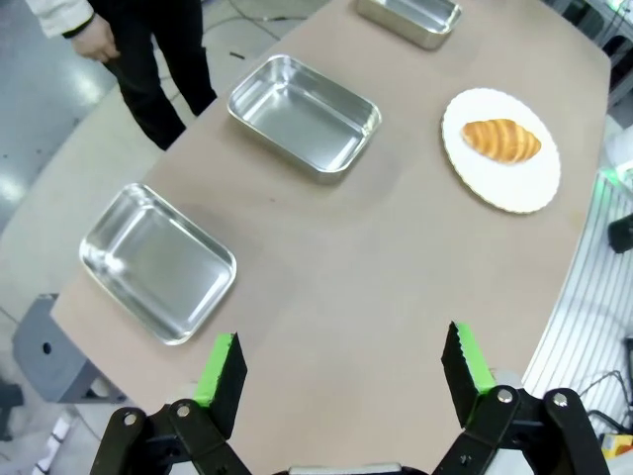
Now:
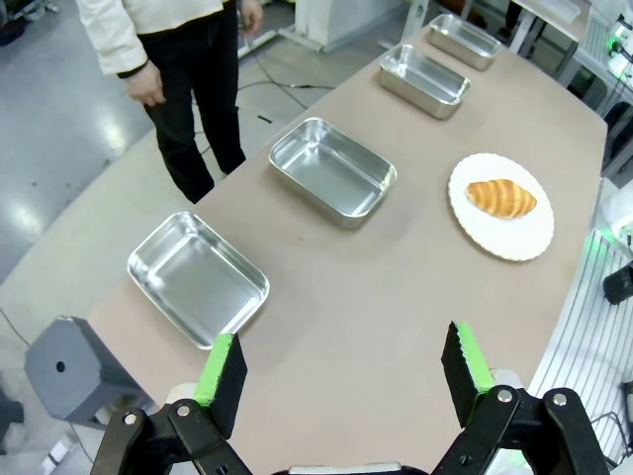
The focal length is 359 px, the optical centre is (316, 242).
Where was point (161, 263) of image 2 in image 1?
[119, 242]
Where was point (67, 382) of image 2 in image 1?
[55, 363]
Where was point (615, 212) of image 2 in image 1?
[620, 154]
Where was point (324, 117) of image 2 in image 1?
[292, 53]
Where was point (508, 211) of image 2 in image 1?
[511, 155]
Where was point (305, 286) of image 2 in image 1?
[280, 255]
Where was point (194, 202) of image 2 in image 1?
[168, 151]
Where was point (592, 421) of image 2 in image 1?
[596, 379]
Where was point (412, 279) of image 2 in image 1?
[404, 239]
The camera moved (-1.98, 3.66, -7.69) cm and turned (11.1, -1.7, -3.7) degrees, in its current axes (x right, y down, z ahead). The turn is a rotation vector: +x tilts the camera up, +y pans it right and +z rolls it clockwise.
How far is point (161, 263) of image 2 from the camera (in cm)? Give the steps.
Match in image 1: (119, 242)
Lens distortion: too large to triangulate
Depth by eye: about 50.3 cm
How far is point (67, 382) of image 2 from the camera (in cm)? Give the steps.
Match in image 1: (55, 363)
Lens distortion: too large to triangulate
Depth by eye: about 80.2 cm
